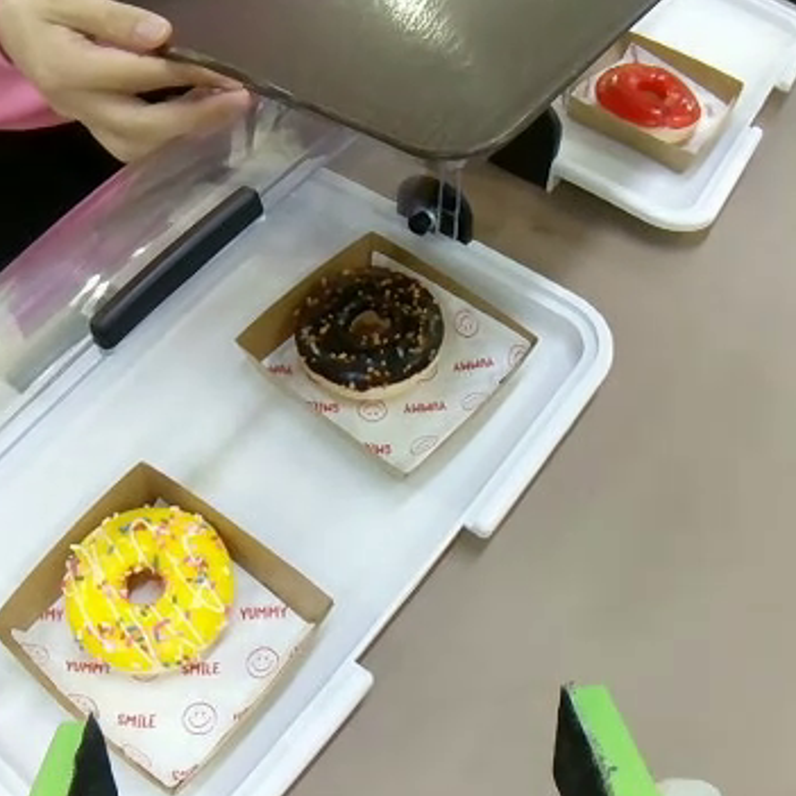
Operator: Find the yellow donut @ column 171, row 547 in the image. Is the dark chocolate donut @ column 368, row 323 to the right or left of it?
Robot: Right
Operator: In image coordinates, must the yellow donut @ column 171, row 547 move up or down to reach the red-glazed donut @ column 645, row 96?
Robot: Up
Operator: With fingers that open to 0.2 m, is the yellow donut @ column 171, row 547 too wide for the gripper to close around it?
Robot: Nope
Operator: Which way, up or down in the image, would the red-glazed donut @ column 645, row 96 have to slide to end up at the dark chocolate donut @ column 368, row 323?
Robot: Down
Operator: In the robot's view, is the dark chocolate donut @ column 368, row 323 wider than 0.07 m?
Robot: Yep
